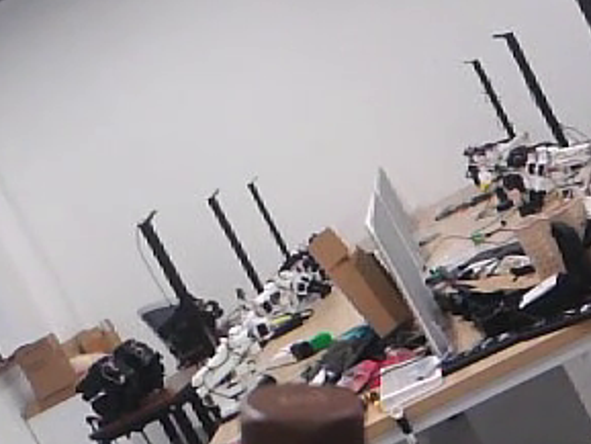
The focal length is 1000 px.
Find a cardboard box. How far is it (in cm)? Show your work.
Position in the image: (354, 269)
Endpoints: (321, 231), (400, 324)
Size in pixels = √((400 − 321)² + (324 − 231)²) = 122 px
Actual size ≈ 28.2 cm
Depth = focal length × actual size ÷ size in pixels = 1000 × 28.2 ÷ 122 = 231.1 cm
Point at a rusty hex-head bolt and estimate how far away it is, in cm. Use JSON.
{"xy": [303, 430], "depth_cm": 10.7}
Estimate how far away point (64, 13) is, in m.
5.19
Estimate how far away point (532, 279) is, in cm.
212.2
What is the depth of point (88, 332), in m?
5.26
